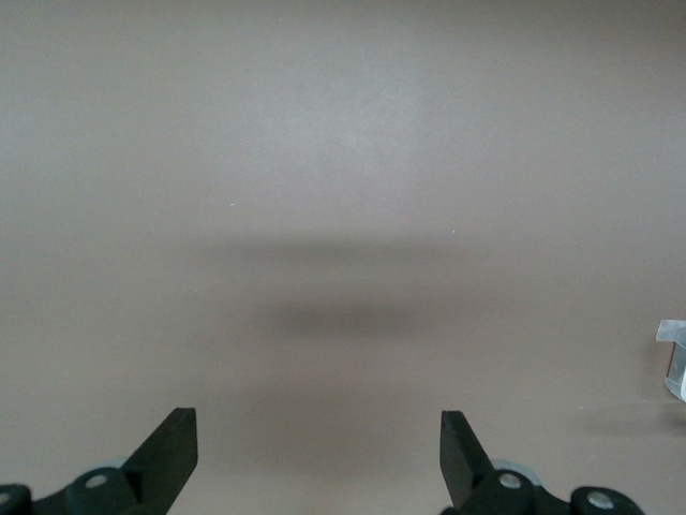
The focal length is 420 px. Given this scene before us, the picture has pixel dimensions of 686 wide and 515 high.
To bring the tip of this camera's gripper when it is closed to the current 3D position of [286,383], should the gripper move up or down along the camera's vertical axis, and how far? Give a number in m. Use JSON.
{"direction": "down", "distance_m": 0.102}

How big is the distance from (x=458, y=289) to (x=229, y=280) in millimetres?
293

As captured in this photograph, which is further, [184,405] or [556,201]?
[184,405]

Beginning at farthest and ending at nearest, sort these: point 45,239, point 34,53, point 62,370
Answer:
point 62,370 → point 45,239 → point 34,53

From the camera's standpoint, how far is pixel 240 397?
0.56 meters

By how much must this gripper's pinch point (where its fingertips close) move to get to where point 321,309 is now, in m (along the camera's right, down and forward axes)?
(-0.022, -0.001, 0.375)

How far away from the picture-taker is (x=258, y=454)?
1.908 feet

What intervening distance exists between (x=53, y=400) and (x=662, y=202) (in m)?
0.84

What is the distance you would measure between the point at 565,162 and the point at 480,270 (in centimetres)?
16.6

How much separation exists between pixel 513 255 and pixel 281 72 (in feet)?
1.19

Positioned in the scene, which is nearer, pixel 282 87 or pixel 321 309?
pixel 282 87

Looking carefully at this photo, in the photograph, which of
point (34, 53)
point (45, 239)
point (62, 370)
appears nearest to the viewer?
point (34, 53)

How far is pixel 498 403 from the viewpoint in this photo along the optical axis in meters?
0.57

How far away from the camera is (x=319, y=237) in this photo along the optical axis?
1.710ft

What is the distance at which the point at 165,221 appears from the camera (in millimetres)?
516

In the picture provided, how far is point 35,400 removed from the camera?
0.56m

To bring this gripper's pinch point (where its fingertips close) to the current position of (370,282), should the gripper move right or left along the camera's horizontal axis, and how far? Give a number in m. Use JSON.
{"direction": "right", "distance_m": 0.041}

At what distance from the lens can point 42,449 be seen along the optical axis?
0.58 metres

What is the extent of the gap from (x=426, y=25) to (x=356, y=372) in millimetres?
435

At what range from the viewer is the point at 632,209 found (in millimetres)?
517

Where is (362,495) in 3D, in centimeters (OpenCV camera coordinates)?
(2.4, 33.6, 59.6)

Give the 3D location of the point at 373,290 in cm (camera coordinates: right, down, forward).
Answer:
(3.5, 3.6, 53.5)

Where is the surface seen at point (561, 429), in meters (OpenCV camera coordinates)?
(0.301, 0.235, 0.577)

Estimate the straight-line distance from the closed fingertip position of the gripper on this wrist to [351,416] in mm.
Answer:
434

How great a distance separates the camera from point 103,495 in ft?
0.32

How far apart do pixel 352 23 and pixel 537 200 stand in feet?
1.00
